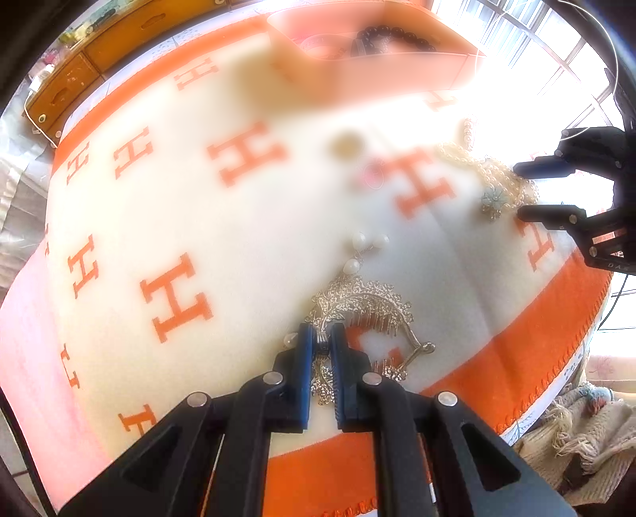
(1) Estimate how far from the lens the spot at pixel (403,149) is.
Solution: approximately 14.9 cm
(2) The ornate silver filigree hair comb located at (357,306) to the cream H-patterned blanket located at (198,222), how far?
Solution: approximately 11.1 cm
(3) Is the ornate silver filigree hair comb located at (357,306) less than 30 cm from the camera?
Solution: yes
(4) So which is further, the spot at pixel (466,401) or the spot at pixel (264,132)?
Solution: the spot at pixel (264,132)
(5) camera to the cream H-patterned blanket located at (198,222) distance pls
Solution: approximately 14.3 cm
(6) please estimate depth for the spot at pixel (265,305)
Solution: approximately 13.4 cm
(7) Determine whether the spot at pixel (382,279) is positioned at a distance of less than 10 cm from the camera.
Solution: no
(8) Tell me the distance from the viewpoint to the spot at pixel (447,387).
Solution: approximately 12.4 cm
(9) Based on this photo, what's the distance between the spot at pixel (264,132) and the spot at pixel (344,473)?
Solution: approximately 23.8 cm
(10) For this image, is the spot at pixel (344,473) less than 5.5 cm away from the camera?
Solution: no
